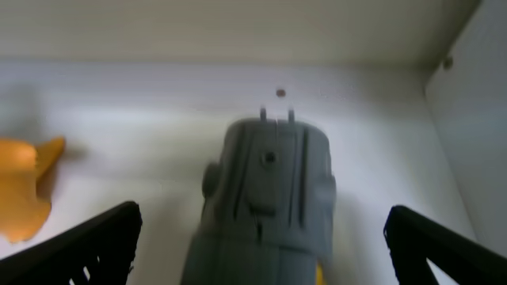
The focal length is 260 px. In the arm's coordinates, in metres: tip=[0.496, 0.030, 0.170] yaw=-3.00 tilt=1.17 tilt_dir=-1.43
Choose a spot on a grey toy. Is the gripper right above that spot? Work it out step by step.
Grey toy: pixel (270, 158)
Spot straight below the gripper: (248, 238)
Gap right in the picture ≈ 0.007 m
Gap up in the picture ≈ 0.016 m
Picture right, in the arm's axes = (cos(yaw), sin(yaw)) = (cos(-3.00), sin(-3.00)) = (-0.990, -0.141)
Picture up, in the arm's axes = (-sin(yaw), cos(yaw)) = (0.141, -0.990)
Move = gap right × picture right + gap up × picture up = 0.007 × (-0.990, -0.141) + 0.016 × (0.141, -0.990) = (-0.005, -0.017) m
Goal = tip + move = (0.496, 0.030) + (-0.005, -0.017) = (0.491, 0.013) m
Length of the move = √((-0.005)² + (-0.017)²) = 0.018 m
Lined up (within 0.02 m)? 0.018 < 0.02, so yes
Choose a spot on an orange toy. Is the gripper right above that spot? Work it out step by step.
Orange toy: pixel (20, 189)
Spot straight below the gripper: (248, 238)
Gap right in the picture ≈ -0.124 m
Gap up in the picture ≈ 0.028 m
Picture right, in the arm's axes = (cos(yaw), sin(yaw)) = (cos(-3.00), sin(-3.00)) = (-0.990, -0.141)
Picture up, in the arm's axes = (-sin(yaw), cos(yaw)) = (0.141, -0.990)
Move = gap right × picture right + gap up × picture up = -0.124 × (-0.990, -0.141) + 0.028 × (0.141, -0.990) = (0.127, -0.010) m
Goal = tip + move = (0.496, 0.030) + (0.127, -0.010) = (0.623, 0.020) m
Length of the move = √(0.127² + (-0.010)²) = 0.127 m
Lined up (within 0.02 m)? 0.127 ≥ 0.02, so no
